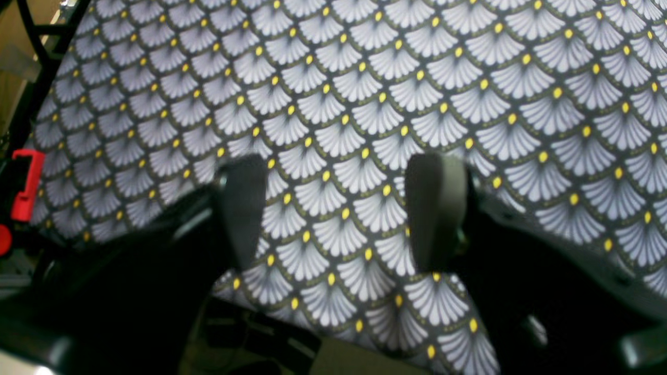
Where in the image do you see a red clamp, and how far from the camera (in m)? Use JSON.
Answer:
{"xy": [33, 177], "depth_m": 0.223}

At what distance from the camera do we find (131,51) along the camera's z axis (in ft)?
0.769

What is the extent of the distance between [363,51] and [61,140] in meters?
0.254

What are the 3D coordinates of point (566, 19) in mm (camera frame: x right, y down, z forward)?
(143, -107, 175)

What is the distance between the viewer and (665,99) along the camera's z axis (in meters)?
0.157

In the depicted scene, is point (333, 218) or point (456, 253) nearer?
point (456, 253)

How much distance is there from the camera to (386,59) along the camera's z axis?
7.61 inches

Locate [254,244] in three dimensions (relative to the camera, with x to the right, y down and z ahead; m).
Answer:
(-0.029, 0.019, 0.098)

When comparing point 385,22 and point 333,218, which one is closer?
point 333,218

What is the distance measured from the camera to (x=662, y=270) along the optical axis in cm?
14.0

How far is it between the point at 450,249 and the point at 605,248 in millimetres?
127

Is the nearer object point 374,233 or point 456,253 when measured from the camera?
point 456,253

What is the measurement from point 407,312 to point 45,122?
0.326m

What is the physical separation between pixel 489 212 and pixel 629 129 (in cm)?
15.4

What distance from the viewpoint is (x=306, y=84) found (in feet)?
0.656

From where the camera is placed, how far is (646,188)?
0.149 meters

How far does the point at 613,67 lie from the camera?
16.5 centimetres

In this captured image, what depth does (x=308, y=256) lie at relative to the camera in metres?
0.175
